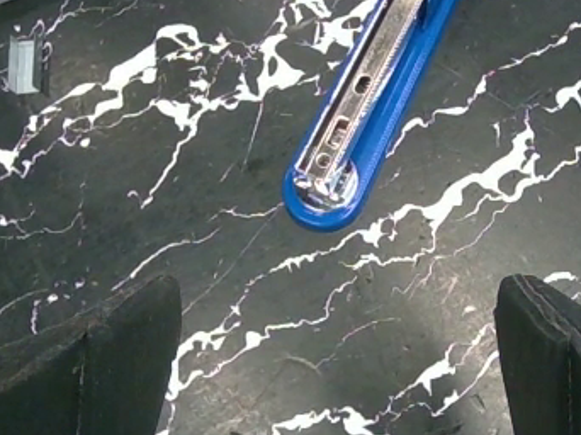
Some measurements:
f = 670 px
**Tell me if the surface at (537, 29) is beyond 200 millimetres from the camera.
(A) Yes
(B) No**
(A) Yes

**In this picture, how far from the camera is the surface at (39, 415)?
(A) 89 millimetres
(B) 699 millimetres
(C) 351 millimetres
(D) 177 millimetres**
(A) 89 millimetres

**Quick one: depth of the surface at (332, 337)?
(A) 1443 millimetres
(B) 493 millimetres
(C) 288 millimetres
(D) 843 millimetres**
(C) 288 millimetres

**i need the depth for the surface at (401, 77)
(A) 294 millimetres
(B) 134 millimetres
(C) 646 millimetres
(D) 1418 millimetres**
(A) 294 millimetres

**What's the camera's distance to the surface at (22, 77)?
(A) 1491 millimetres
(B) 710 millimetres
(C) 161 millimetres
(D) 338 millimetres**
(D) 338 millimetres

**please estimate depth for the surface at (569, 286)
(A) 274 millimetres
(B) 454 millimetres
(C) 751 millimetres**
(A) 274 millimetres

